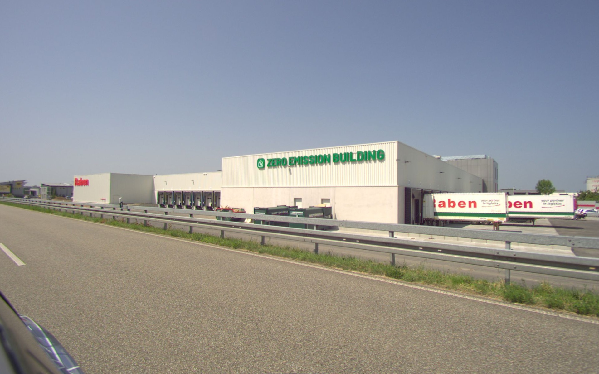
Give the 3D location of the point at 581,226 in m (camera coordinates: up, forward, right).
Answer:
(-5.11, 39.96, 36.82)

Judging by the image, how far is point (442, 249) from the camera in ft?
69.2

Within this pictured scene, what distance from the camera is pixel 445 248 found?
70.3ft

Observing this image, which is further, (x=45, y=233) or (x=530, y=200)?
(x=530, y=200)

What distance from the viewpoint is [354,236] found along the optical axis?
27.7 meters

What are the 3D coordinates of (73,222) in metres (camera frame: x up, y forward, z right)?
(-1.87, 16.54, -11.75)

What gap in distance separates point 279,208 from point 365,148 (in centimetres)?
1039

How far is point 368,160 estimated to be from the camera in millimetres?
30329

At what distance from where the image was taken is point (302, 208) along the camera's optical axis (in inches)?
1116

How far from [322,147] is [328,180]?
3.55 meters

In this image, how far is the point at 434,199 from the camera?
32.3 m

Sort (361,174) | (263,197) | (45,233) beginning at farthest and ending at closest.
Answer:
1. (263,197)
2. (361,174)
3. (45,233)

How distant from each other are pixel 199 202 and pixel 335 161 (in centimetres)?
4929

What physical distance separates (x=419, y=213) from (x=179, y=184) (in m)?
62.6

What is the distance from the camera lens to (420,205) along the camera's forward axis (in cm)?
3233

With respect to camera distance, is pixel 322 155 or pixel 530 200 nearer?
pixel 322 155

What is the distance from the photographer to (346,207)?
31.5m

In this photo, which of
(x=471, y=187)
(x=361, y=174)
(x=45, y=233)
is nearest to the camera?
(x=45, y=233)

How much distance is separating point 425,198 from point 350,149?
31.5 feet

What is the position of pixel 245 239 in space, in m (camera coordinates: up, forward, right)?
(-4.18, 24.76, -3.88)

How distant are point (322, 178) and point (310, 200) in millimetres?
2812

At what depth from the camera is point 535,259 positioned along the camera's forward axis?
17.1 meters

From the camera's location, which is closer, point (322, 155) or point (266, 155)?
point (322, 155)
